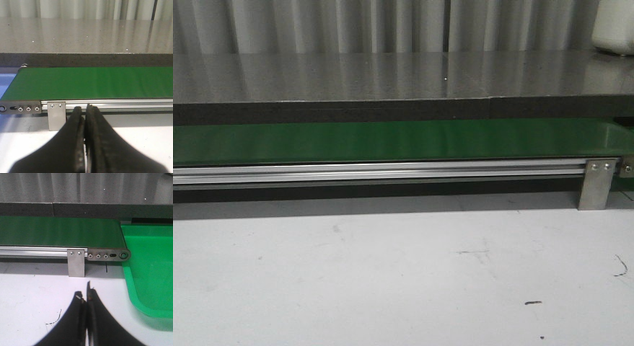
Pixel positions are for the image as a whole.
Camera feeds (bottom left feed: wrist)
Fingertips: closer than 50 centimeters to the green bin located at <164, 277>? True or false?
=> true
